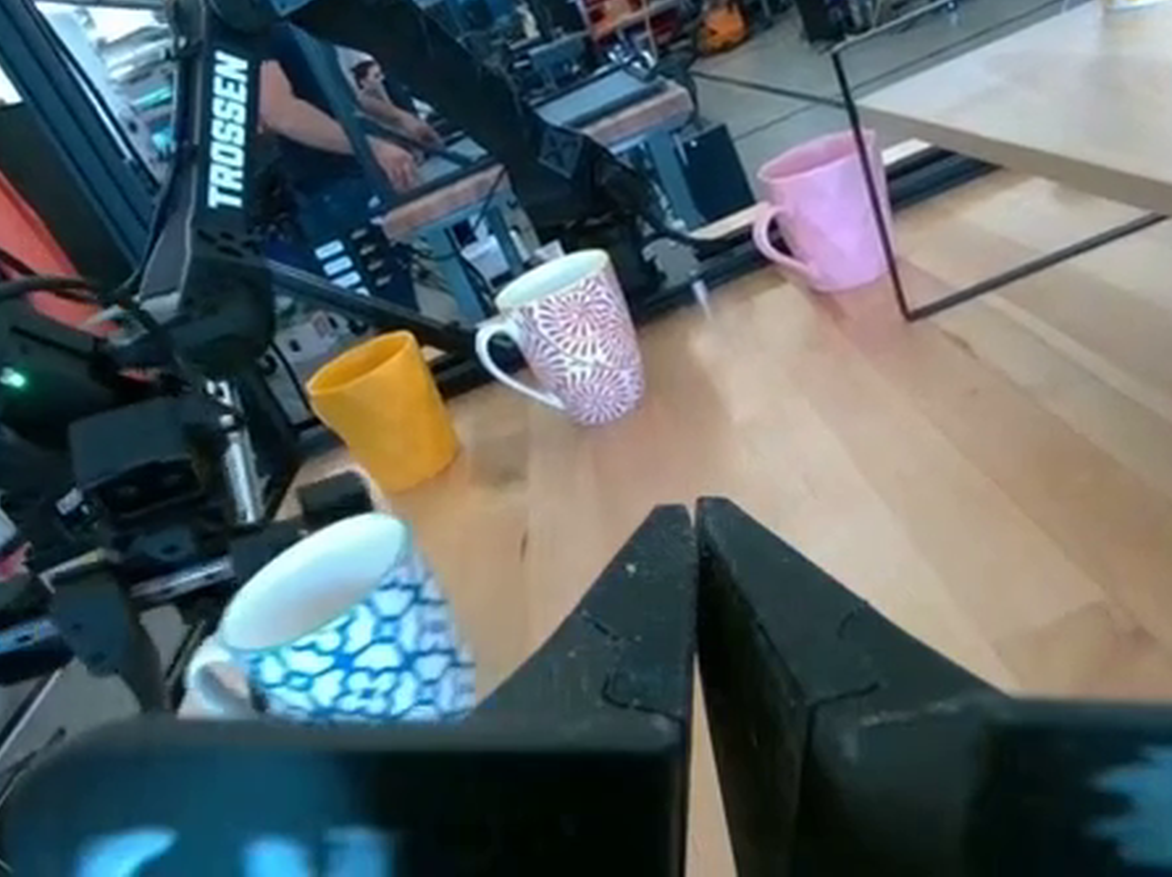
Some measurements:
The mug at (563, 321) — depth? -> roughly 56.7 cm
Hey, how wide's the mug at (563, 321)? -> roughly 11.1 cm
